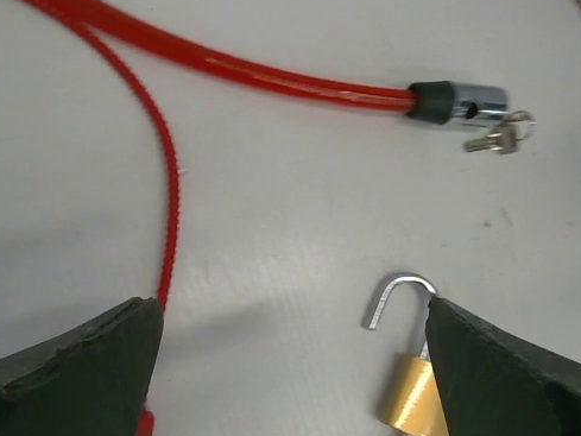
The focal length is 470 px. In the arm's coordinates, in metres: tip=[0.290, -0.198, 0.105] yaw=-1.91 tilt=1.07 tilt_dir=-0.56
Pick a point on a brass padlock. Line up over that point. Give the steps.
Brass padlock: at (412, 409)
Going straight down, the gripper lands at: (229, 314)
Offset right in the image ≈ 0.094 m
Offset up in the image ≈ -0.049 m
Image right, in the arm's axes = (cos(yaw), sin(yaw)) = (cos(-1.91), sin(-1.91)) = (-0.333, -0.943)
Image up, in the arm's axes = (-sin(yaw), cos(yaw)) = (0.943, -0.333)
Move = offset right * image right + offset up * image up = 0.094 * (-0.333, -0.943) + (-0.049) * (0.943, -0.333) = (-0.078, -0.072) m
New position = tip + move = (0.290, -0.198) + (-0.078, -0.072) = (0.212, -0.270) m
Distance to move = sqrt((-0.078)^2 + (-0.072)^2) = 0.106 m
Lined up before the move (within 0.02 m)? 0.106 >= 0.02, so no
